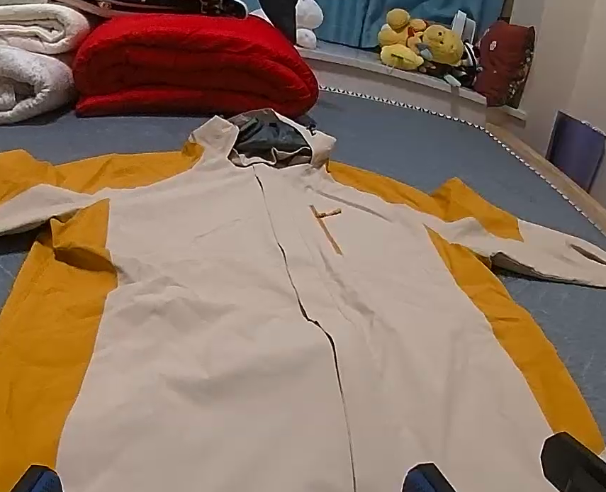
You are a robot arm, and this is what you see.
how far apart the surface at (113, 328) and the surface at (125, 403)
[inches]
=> 3.2 inches or so.
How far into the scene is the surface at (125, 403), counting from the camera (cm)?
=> About 28.1 centimetres from the camera.
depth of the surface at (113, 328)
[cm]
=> That's 34.0 centimetres.
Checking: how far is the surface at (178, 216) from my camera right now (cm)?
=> 52.6 centimetres from the camera.
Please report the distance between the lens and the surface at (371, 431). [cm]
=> It's 31.0 centimetres away.
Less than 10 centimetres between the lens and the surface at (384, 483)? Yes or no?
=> No
